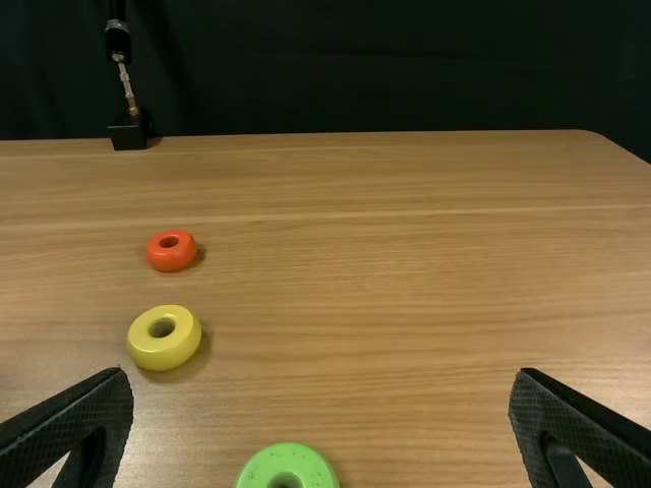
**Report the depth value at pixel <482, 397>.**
0.248 metres

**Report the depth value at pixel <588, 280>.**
0.335 metres

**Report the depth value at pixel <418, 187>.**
0.463 metres

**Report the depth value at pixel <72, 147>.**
0.561 metres

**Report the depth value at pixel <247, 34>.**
0.603 metres

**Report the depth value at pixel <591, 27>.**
0.570 metres

